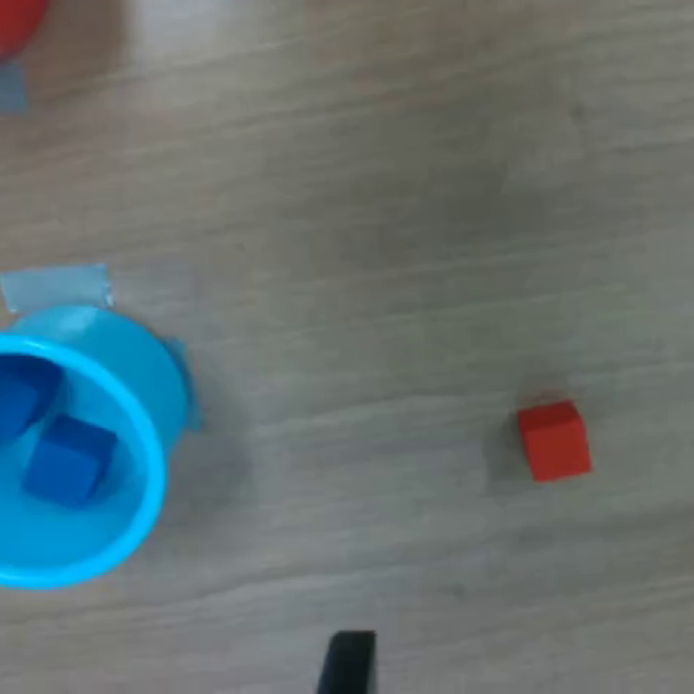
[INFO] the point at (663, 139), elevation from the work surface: 0cm
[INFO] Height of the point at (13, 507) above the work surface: 4cm
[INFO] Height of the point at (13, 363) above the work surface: 2cm
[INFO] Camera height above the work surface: 37cm
